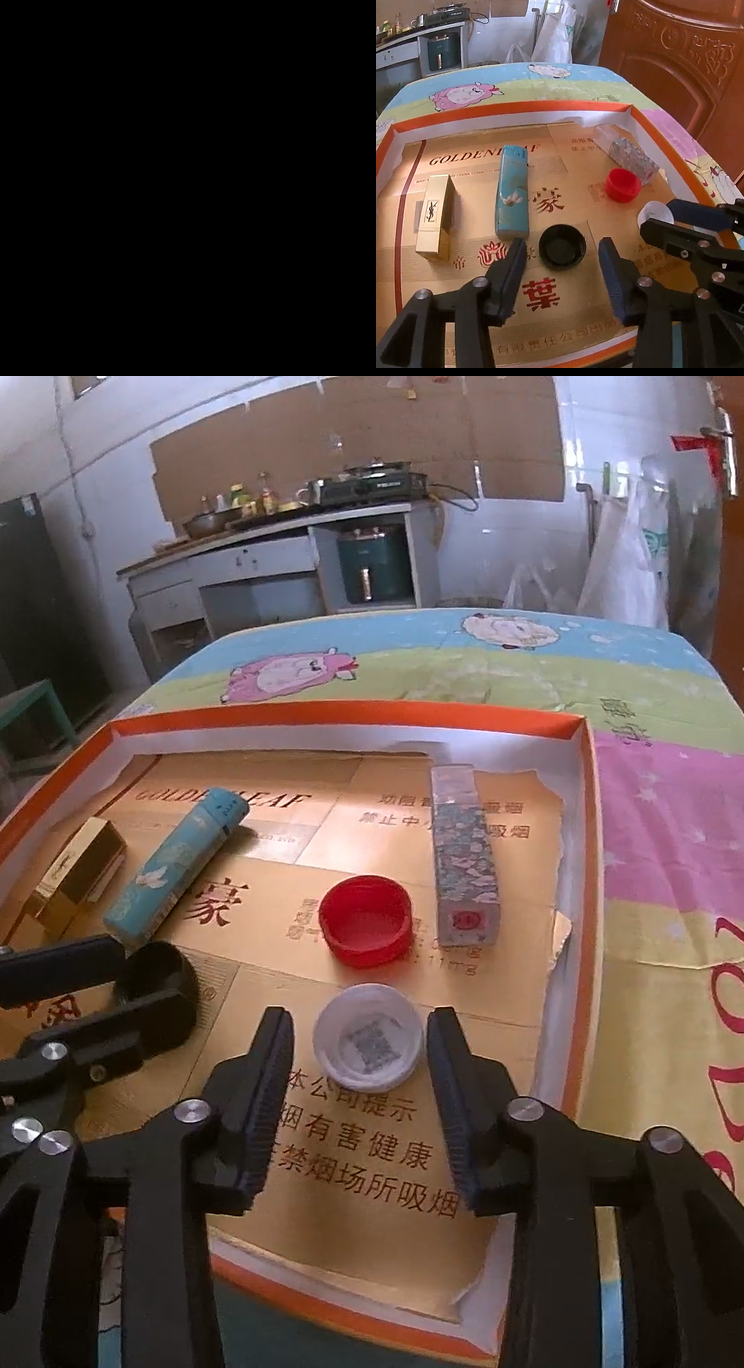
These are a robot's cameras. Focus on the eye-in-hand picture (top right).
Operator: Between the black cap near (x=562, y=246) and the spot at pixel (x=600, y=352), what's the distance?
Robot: ~7.2 cm.
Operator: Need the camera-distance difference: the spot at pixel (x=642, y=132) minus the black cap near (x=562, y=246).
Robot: ~10.0 cm.
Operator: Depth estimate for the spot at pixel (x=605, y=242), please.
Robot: ~11.0 cm.
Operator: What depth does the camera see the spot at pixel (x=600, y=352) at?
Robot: ~7.1 cm.
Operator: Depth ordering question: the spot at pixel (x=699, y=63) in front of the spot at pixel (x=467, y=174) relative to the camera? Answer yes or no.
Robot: No.
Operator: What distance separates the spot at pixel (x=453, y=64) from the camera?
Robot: ~118.9 cm.
